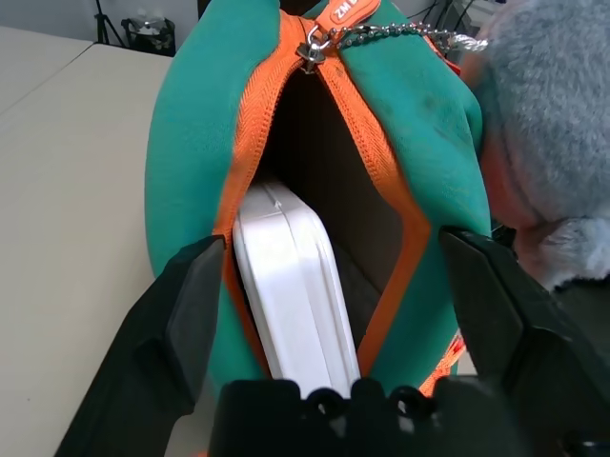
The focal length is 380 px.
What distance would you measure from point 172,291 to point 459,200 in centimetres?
8.5

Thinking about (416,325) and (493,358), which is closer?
(493,358)

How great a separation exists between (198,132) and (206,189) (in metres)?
0.02

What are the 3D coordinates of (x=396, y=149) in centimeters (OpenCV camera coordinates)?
(2.7, -2.6, 11.9)

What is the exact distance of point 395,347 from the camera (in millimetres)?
136

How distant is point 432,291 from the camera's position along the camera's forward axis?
0.411ft

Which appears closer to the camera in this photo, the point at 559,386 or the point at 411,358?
the point at 559,386

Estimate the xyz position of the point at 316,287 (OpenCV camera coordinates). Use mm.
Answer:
(3, 20, 135)

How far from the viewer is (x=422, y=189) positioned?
0.372 feet

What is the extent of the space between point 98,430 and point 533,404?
0.268 ft

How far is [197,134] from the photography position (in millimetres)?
122

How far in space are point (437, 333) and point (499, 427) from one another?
0.233 ft

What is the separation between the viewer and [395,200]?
4.74 inches

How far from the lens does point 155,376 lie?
0.08 meters

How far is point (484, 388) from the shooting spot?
6.8 cm

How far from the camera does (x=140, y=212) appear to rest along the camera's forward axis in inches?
15.17

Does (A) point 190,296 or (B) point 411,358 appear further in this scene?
(B) point 411,358
